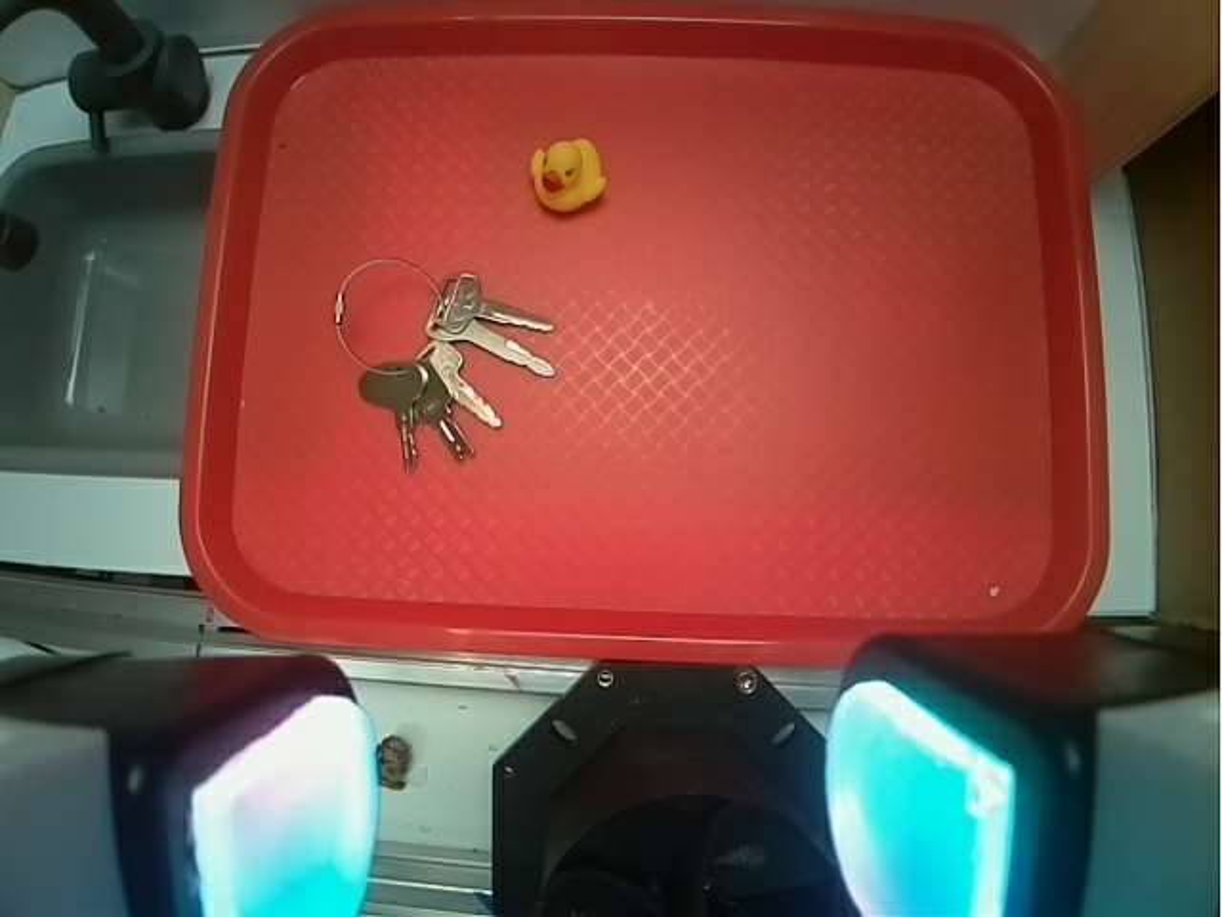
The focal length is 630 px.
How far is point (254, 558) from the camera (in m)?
0.290
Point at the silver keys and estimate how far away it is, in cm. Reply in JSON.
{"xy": [430, 363], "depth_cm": 29.0}
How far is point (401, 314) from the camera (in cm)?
29.5
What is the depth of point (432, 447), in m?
0.290
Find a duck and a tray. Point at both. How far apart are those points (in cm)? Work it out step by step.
Duck: at (566, 172), depth: about 27.4 cm
Tray: at (804, 384), depth: about 28.5 cm
Gap in the image plane: about 14.2 cm
Depth gap = 28.5 - 27.4 = 1.1 cm
Straight-line distance = sqrt(gap in the image plane^2 + depth gap^2) = sqrt(14.2^2 + 1.1^2) = 14.2 cm
